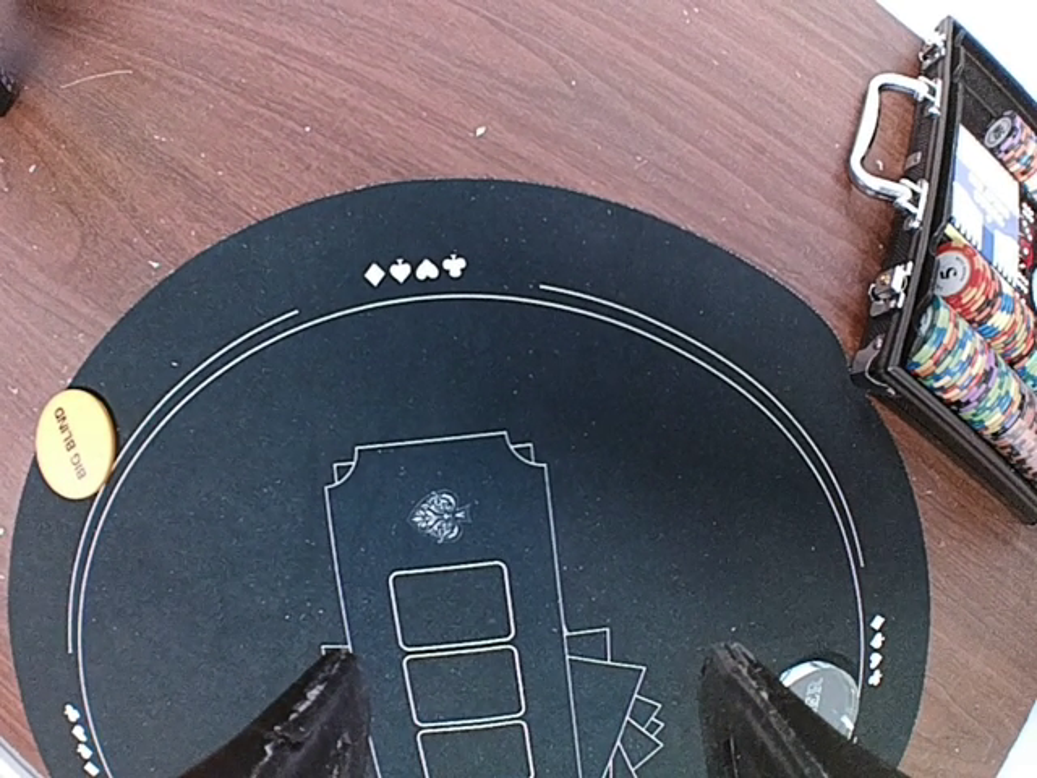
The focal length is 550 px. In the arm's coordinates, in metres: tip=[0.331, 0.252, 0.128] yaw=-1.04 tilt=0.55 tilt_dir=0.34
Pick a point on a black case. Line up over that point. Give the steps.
Black case: pixel (956, 98)
Where the gripper would land: (498, 565)
Error right in the image ≈ 0.267 m
Error up in the image ≈ 0.236 m
Image right, in the arm's axes = (cos(yaw), sin(yaw)) = (cos(-1.04), sin(-1.04)) = (0.506, -0.862)
Image up, in the arm's axes = (-sin(yaw), cos(yaw)) = (0.862, 0.506)
Move = error right · image right + error up · image up = 0.267 · (0.506, -0.862) + 0.236 · (0.862, 0.506) = (0.339, -0.111) m
Target = tip + move = (0.331, 0.252) + (0.339, -0.111) = (0.670, 0.141) m
Length of the move = √(0.339² + (-0.111)²) = 0.357 m
Lined up before moving (within 0.02 m)? 0.357 ≥ 0.02, so no
